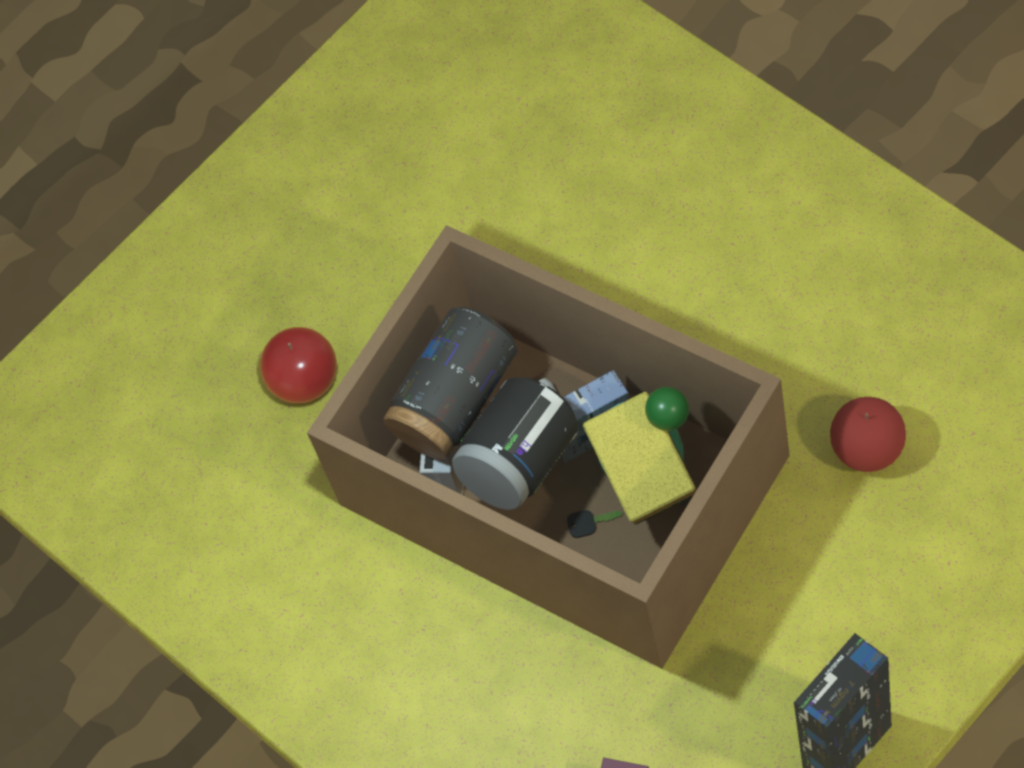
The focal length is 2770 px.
lens-to-sponge at (639, 460) distance: 8.8 ft
direct distance pixel (987, 187)–pixel (697, 410): 3.7 ft
the jar at (515, 442) observed depth: 8.7 ft
direct distance pixel (935, 435)–the box at (845, 707): 1.3 ft
depth reading for the box at (845, 707): 8.1 ft
pixel (987, 187) camera range: 12.3 ft
line length the sponge at (639, 460) to the jar at (515, 442): 0.4 ft
